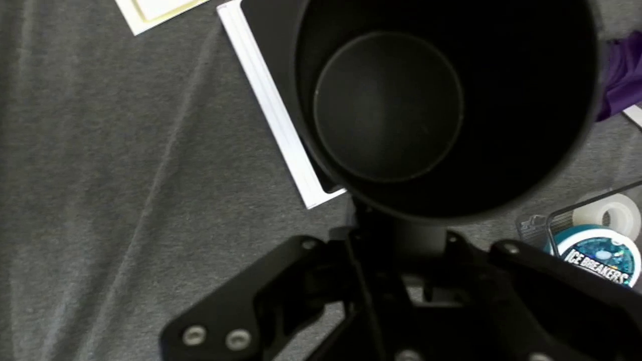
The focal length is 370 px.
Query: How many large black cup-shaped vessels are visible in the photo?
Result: There is one large black cup-shaped vessel.
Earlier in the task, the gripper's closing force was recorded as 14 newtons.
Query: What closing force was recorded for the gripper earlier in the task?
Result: 14 newtons
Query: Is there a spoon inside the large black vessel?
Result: No, there is no spoon inside the large black vessel.
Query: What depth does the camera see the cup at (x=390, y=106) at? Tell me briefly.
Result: Looks like 16.6 centimetres.
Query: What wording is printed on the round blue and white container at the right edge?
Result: The container bears the words "ICE BREAKERS".
